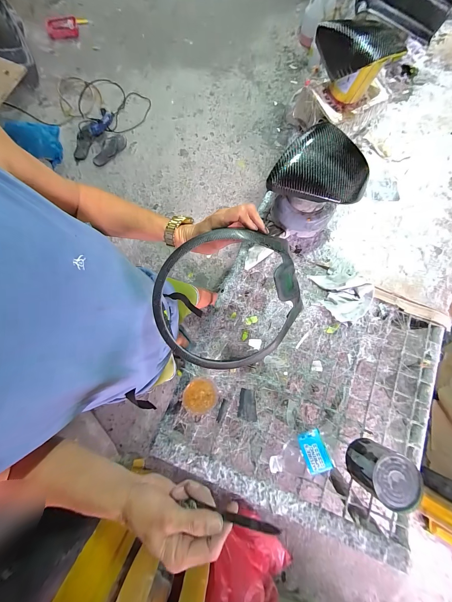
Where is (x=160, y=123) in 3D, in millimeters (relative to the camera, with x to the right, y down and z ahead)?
(-439, -1200, 1584)

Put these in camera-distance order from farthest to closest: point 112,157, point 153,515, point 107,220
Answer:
point 112,157, point 107,220, point 153,515

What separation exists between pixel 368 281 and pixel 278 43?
6.859ft

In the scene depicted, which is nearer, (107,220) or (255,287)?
(107,220)

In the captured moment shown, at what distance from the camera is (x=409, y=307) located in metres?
0.669

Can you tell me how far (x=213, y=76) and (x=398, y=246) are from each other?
5.887 ft

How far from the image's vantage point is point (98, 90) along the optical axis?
1.632m

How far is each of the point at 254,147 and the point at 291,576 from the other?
238.0 cm

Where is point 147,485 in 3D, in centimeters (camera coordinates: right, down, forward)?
(-9.5, 22.4, 31.2)

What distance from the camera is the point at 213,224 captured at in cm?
35.9

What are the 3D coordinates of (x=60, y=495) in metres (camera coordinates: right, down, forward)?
(-0.208, 0.245, 0.328)

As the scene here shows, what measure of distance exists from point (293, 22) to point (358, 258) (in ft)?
6.944

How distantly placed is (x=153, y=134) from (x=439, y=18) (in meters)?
1.477

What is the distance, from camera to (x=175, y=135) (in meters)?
1.572

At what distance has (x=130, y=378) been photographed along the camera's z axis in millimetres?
444

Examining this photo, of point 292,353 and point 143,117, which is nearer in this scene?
point 292,353

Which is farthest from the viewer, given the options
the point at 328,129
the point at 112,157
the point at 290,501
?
the point at 112,157

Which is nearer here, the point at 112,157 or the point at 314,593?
the point at 314,593

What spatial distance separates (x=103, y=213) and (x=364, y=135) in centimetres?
83.5

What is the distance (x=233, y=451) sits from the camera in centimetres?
59.1

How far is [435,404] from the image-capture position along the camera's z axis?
49.55 inches

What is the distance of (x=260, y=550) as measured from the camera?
110.9 centimetres

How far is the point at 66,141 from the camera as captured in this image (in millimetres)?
1566
